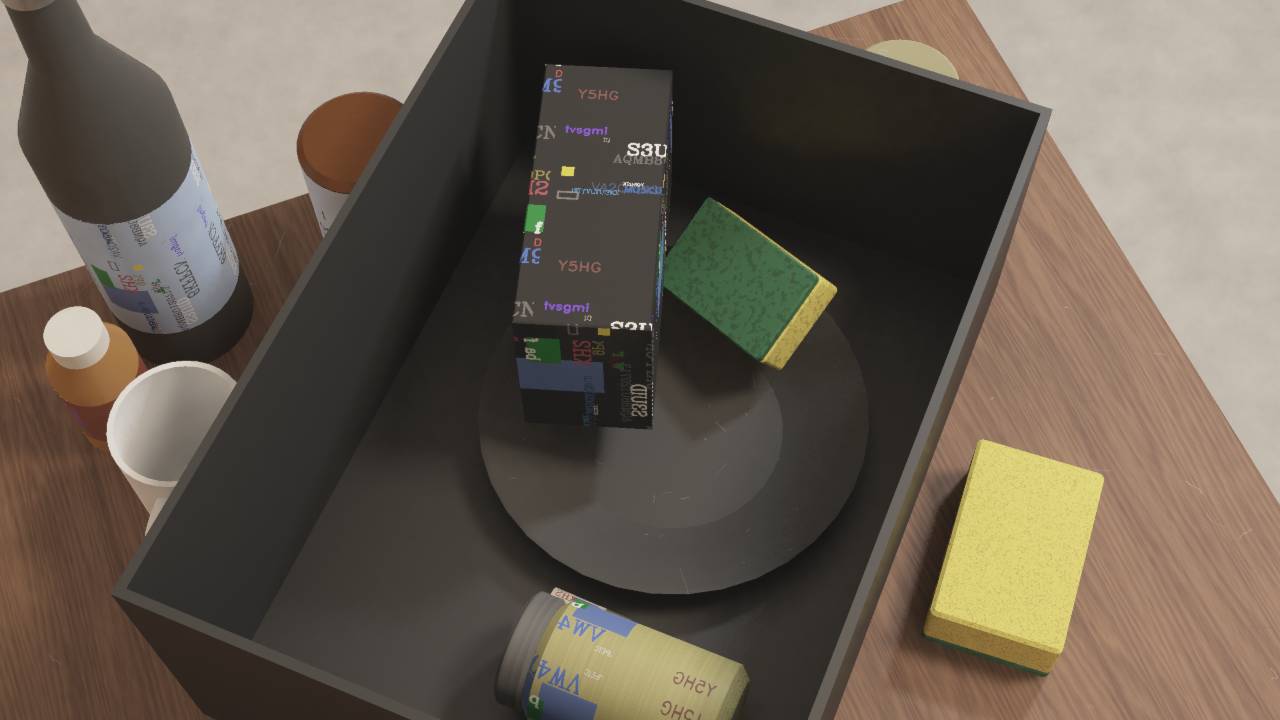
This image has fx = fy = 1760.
Query: What's the camera depth reading for the bottle at [89, 367]? (in inches)
Result: 35.7
Query: Any idea how far the sponge at [1014, 558] is from the plate at [699, 467]? (in inches)
Result: 6.9
Query: So how far away from us is the plate at [699, 467] in this picture? (in inches)
Result: 37.7
Query: Let me know the depth of the sponge at [1014, 558]. (in inches)
Result: 35.2
Query: How far back from the lens is the spot at [451, 482]? (in inches)
Result: 37.8
Query: Work out how far the spot at [687, 563] is from the camera's viewpoint. (in inches)
Result: 36.2
